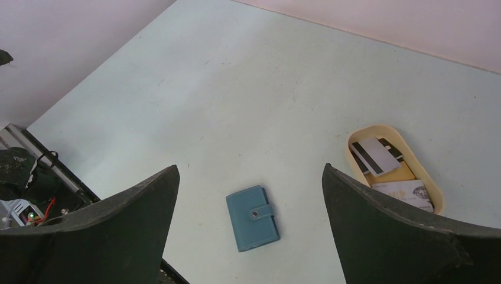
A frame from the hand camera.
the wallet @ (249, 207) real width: 8 centimetres
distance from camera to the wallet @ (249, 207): 47 centimetres
